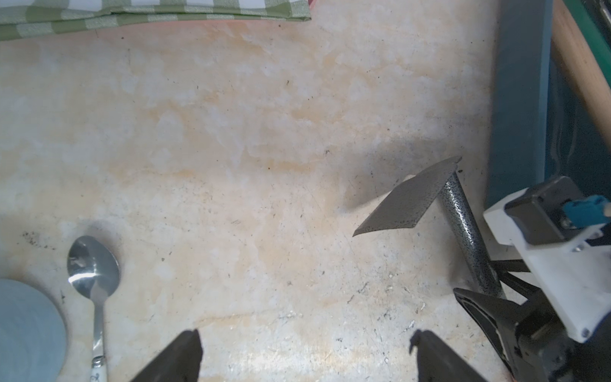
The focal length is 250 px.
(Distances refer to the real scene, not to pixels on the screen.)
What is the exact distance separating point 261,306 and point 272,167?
0.397 ft

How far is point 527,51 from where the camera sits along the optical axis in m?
0.248

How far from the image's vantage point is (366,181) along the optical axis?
262 mm

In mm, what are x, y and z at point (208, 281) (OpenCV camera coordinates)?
(-88, 76, 225)

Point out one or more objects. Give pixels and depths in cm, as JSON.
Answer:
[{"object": "dark teal storage box", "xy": [521, 92], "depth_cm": 24.9}, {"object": "spoon", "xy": [95, 268], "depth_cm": 19.3}]

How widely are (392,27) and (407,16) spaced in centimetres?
2.4

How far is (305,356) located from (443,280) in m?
0.161

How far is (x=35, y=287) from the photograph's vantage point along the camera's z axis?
198mm

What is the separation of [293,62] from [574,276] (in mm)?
266

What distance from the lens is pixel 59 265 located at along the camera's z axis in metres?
0.202

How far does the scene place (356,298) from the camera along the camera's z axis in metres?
0.252

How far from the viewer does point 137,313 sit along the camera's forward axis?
21.1cm

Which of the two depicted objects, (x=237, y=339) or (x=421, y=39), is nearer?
(x=237, y=339)

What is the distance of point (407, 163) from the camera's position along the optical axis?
0.897 ft

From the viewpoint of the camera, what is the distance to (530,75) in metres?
0.240

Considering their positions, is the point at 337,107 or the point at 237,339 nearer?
the point at 237,339

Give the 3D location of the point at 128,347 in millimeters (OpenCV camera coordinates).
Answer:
(-150, 123, 208)

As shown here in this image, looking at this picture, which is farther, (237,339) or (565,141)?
(565,141)
